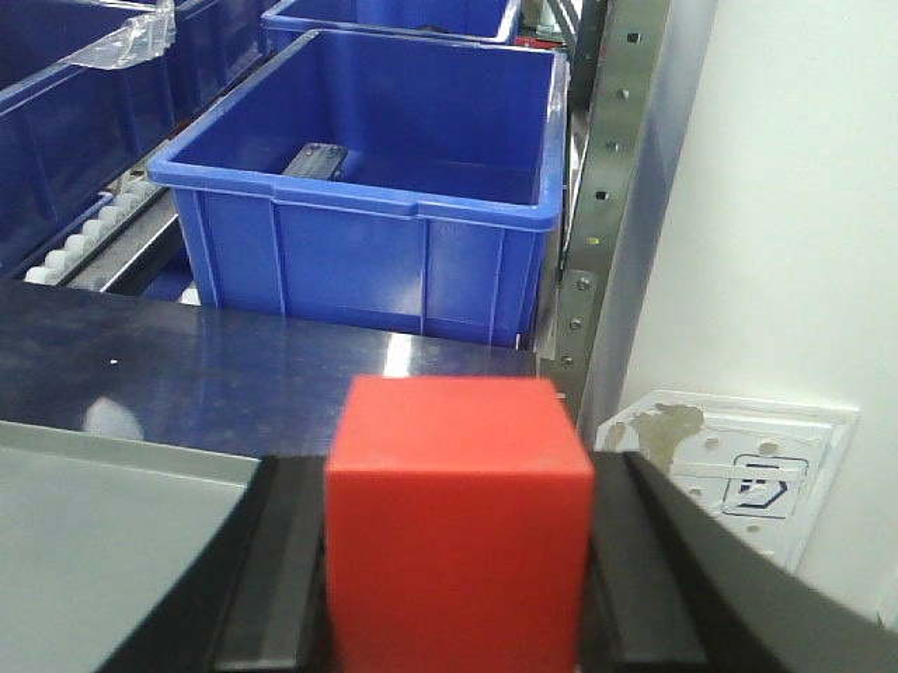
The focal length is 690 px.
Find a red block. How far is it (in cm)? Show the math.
Location: (459, 477)
Edges: (327, 525), (587, 525)
Apparent span = 587 - 327 = 260 px
True span: about 3.2 cm
Distance from the camera = focal length * true span / apparent span = 690 * 3.2 / 260 = 8.5 cm
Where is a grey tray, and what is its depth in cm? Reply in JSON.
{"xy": [107, 518], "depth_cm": 42.6}
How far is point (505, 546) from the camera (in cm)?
8.6
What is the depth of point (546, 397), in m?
0.102
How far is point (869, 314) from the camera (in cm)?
80.7
